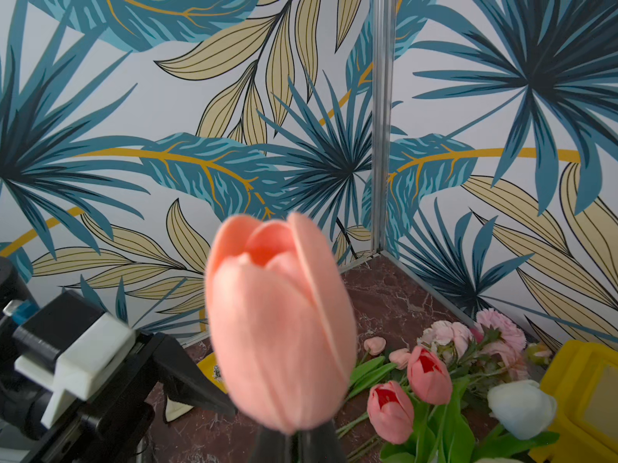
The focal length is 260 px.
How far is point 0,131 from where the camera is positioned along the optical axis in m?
0.378

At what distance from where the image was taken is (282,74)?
53.3 centimetres

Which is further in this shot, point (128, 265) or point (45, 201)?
point (128, 265)

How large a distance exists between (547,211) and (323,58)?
0.492 meters

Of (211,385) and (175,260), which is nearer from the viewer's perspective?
(211,385)

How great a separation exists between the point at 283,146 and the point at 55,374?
21.48 inches

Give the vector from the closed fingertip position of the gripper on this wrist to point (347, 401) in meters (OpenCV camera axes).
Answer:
(0.079, 0.259, 0.420)

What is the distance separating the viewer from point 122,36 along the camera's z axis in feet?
1.295

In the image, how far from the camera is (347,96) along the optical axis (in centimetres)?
62.7

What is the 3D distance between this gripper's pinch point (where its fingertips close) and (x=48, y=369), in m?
0.136

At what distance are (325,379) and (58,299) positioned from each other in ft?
0.515

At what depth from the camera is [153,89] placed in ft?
1.456

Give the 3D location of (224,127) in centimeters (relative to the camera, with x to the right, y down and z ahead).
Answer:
(-17.6, -20.1, 52.6)

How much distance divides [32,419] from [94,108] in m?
0.433

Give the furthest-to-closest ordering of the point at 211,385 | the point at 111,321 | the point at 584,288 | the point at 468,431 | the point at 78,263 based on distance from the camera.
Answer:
the point at 78,263, the point at 584,288, the point at 468,431, the point at 211,385, the point at 111,321

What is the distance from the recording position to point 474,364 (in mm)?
458

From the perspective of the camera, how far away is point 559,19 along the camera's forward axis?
0.363m

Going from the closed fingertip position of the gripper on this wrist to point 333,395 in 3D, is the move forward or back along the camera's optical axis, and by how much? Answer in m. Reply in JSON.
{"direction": "back", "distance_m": 0.030}

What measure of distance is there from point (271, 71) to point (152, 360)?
51.4cm

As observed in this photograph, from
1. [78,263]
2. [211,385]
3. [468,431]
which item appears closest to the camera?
[211,385]

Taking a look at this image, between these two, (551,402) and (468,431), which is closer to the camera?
(551,402)

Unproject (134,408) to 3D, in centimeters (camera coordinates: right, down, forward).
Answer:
(-14.0, 13.2, 20.2)

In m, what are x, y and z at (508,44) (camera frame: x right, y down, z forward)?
(0.306, -0.270, 0.417)

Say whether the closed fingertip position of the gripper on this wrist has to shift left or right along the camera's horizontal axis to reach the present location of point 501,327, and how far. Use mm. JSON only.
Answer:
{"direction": "right", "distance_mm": 320}

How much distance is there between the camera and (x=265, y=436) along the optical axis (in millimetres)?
62

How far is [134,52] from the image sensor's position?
410 millimetres

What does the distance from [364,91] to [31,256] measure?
2.561 feet
